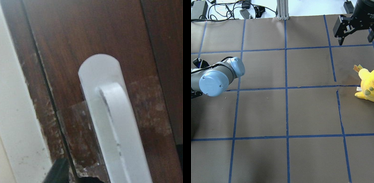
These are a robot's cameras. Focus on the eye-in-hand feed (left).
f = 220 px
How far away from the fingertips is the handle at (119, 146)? roughly 36 millimetres
